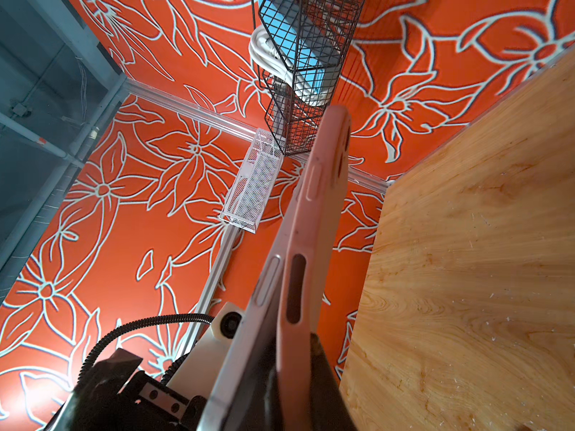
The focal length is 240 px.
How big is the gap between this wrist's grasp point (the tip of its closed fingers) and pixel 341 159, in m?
0.076

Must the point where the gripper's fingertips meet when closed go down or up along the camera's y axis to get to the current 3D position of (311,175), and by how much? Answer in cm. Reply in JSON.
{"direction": "up", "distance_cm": 6.3}

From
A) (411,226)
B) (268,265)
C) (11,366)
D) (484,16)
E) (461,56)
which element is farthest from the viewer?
(11,366)

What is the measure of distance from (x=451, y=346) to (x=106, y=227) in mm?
885

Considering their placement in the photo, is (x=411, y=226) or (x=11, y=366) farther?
(x=11, y=366)

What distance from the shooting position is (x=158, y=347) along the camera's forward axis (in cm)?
68.8

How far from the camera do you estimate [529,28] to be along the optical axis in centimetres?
31.3

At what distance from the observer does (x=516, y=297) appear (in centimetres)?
26.0

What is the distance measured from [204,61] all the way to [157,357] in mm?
743

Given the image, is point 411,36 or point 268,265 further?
point 411,36

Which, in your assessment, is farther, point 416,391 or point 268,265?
point 416,391

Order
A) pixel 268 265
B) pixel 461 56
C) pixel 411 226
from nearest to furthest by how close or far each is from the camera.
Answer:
1. pixel 268 265
2. pixel 461 56
3. pixel 411 226

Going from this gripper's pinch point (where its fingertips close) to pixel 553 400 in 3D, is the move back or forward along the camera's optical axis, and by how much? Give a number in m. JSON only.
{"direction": "forward", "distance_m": 0.108}

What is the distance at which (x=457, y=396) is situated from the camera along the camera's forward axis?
294 mm

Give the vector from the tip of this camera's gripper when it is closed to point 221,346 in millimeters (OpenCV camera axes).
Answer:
(-61, 62, 128)

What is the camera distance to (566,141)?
258mm

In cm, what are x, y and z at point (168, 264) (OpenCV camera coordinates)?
(-35.3, 13.7, 73.7)

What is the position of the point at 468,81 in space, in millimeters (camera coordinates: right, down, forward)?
(318, -221, 407)

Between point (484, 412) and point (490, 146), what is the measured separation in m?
0.342

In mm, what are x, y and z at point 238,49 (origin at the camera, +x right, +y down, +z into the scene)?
(-108, -346, 531)

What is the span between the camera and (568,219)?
0.765 feet

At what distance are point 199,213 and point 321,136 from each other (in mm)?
736

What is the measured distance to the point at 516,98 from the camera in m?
0.347

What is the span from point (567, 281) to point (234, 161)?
0.782 metres

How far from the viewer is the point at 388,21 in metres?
0.374

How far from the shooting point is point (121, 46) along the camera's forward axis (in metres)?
0.681

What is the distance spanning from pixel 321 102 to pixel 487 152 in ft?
0.915
